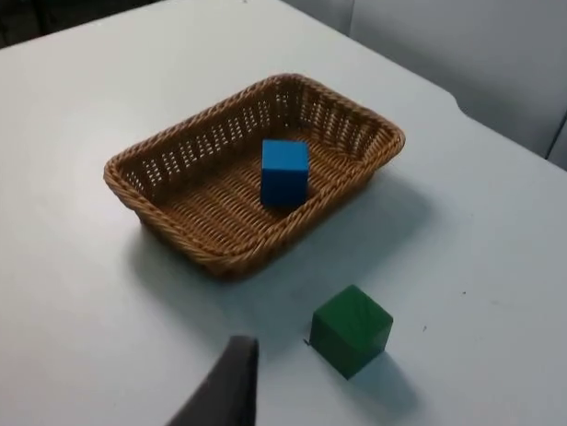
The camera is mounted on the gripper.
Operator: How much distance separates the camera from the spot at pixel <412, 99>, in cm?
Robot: Maybe 81.2 cm.
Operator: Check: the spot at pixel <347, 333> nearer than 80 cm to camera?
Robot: Yes
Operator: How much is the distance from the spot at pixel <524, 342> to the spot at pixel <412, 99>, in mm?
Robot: 405 mm
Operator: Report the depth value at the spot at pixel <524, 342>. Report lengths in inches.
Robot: Estimated at 20.7 in.
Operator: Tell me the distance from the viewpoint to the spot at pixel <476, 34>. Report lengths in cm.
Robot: Estimated at 80.3 cm.
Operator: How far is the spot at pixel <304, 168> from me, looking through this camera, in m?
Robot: 0.584 m or so.
